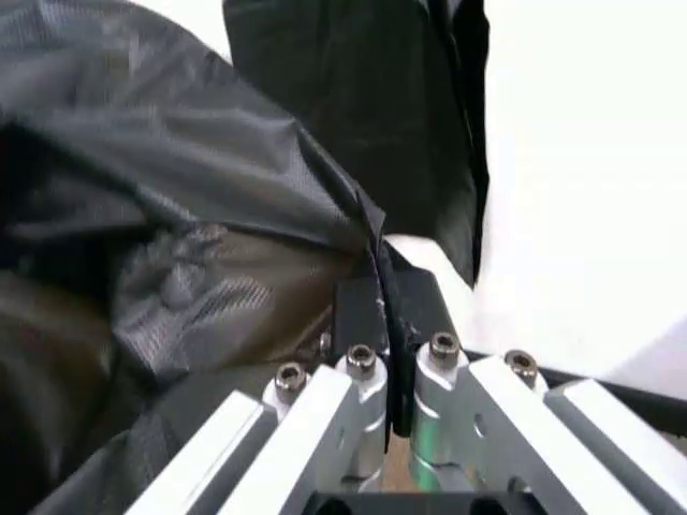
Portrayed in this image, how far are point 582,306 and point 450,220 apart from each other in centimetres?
21.0

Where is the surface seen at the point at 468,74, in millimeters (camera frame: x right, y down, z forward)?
(104, -113, 281)

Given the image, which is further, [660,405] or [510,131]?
[660,405]

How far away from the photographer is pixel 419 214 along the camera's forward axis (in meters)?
0.460

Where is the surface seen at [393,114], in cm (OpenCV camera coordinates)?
(6.1, -12.5, 39.6)

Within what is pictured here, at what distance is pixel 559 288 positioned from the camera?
45.4 cm

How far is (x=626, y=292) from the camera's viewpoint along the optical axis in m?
0.428

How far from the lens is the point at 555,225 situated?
1.358 ft

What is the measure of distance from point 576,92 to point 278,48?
0.998 feet

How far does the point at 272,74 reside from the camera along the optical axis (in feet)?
1.265

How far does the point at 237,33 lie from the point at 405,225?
0.876 ft

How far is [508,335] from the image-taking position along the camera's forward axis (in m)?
0.520

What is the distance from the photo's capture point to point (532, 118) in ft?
1.198

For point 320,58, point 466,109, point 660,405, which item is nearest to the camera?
point 466,109

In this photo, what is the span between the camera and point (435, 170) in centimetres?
41.1

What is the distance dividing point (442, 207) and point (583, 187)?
0.495 feet

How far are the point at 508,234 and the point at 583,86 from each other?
0.148 metres

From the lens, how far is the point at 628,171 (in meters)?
0.360

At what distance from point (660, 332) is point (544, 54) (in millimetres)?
319

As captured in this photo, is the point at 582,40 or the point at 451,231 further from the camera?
the point at 451,231

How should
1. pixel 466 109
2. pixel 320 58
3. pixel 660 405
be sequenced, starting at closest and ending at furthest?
pixel 466 109, pixel 320 58, pixel 660 405

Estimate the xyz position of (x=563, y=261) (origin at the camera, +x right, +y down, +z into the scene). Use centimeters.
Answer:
(27.9, 0.0, 43.4)
